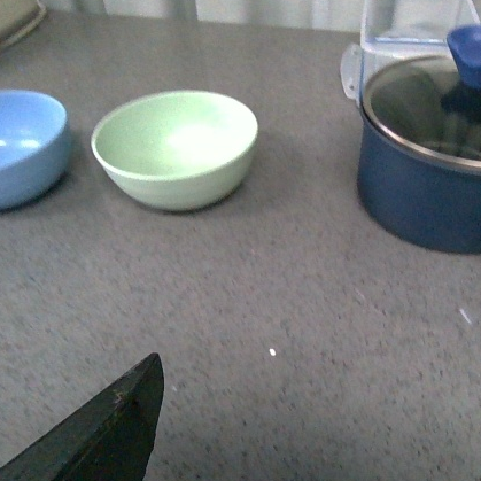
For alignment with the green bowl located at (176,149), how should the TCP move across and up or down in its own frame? left: 13.2cm, down: 5.3cm
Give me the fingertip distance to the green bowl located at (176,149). 37.9cm
